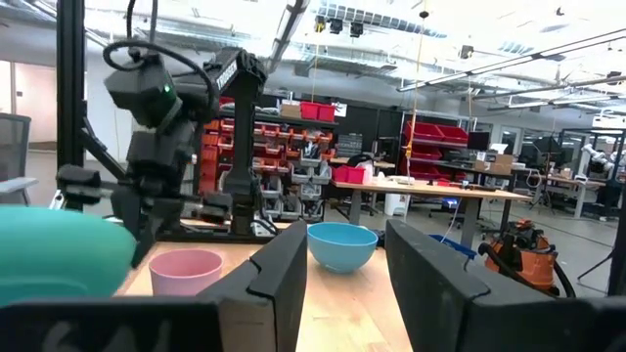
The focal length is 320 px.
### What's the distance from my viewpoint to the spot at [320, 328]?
0.45 metres.

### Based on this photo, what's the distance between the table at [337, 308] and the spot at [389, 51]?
4.74 metres.

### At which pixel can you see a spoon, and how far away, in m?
No spoon visible.

